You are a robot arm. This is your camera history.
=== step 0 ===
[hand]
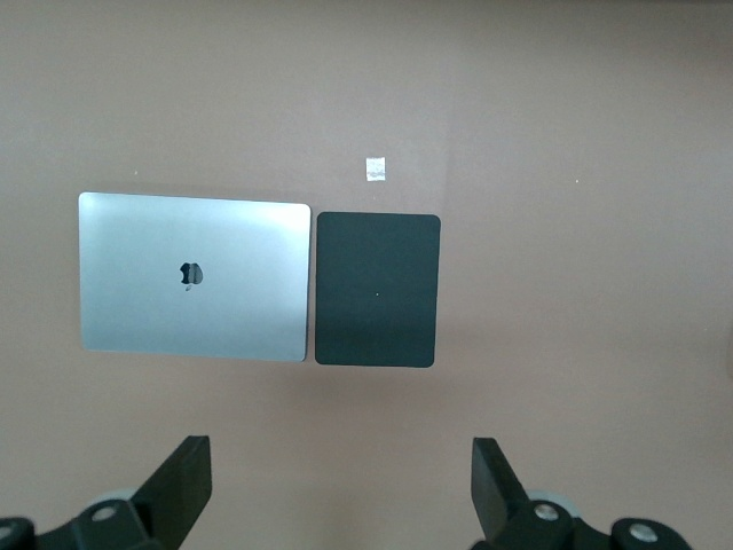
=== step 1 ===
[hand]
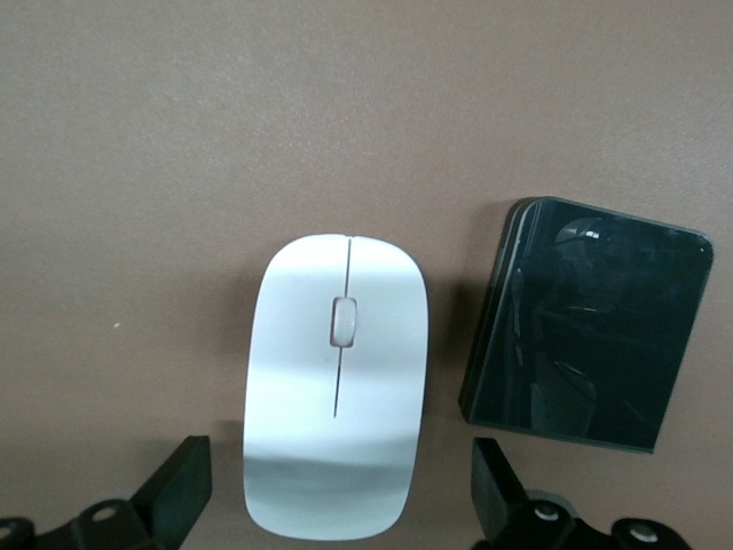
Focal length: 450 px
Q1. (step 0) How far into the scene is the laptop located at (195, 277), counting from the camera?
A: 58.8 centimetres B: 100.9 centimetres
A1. A

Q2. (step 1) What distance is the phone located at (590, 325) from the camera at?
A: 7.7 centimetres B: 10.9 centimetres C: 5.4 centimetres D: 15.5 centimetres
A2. D

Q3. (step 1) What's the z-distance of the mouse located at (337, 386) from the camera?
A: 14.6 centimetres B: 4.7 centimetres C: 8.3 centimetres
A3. A

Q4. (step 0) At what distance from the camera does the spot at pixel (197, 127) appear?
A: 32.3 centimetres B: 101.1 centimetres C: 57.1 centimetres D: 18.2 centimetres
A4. C

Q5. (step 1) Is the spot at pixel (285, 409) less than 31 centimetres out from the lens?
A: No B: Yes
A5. B

